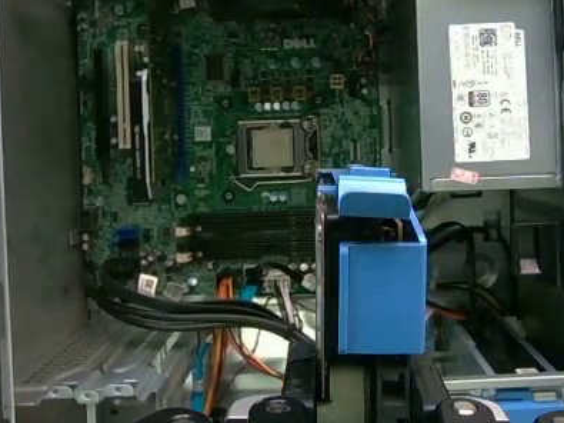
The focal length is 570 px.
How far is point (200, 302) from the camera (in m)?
0.39
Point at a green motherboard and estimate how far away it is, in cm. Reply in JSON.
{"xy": [217, 107], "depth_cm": 45.6}
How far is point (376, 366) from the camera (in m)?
0.13
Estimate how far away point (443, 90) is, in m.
0.32
